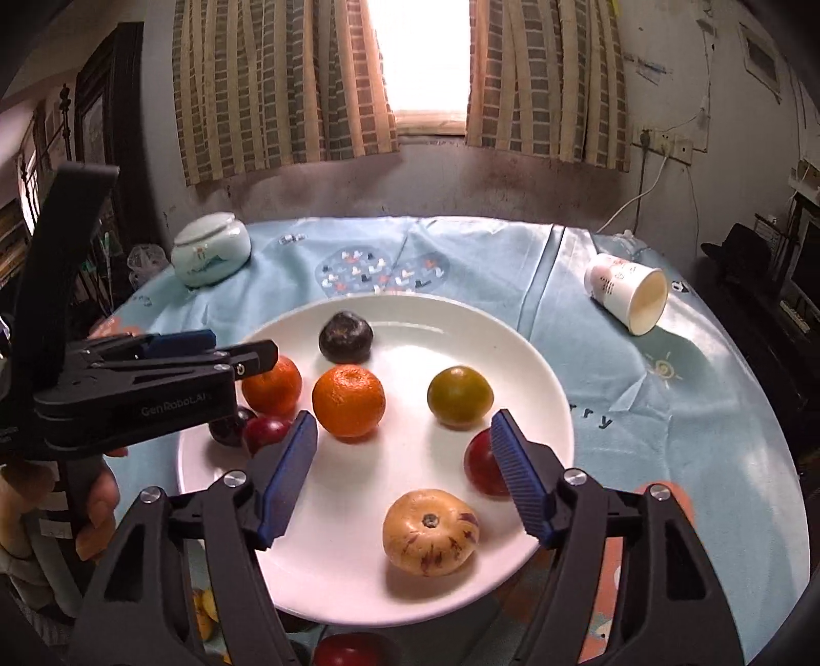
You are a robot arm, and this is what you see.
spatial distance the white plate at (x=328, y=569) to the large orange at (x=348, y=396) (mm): 101
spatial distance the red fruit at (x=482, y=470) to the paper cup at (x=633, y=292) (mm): 223
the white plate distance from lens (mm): 128
